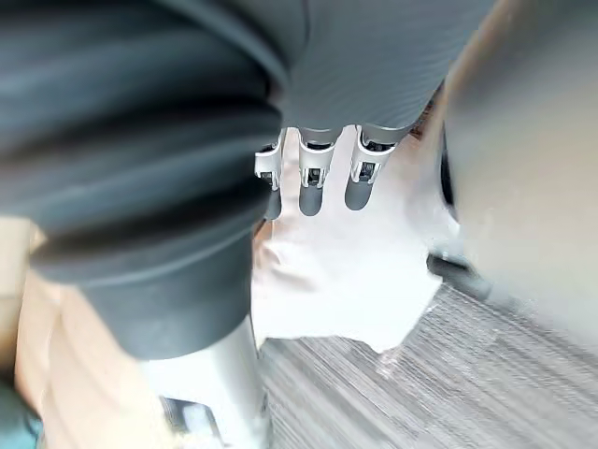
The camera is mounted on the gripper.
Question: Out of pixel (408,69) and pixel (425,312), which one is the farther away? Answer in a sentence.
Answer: Of pixel (408,69) and pixel (425,312), the more remote from the camera is pixel (425,312).

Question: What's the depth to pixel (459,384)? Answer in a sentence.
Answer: The estimated depth of pixel (459,384) from the camera is 49.5 centimeters.

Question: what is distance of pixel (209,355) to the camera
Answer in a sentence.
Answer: Seen from the camera, pixel (209,355) lies at a depth of 7.0 centimeters.

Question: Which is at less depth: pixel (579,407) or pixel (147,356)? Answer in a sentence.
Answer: Between pixel (579,407) and pixel (147,356), the lens is nearest to pixel (147,356).

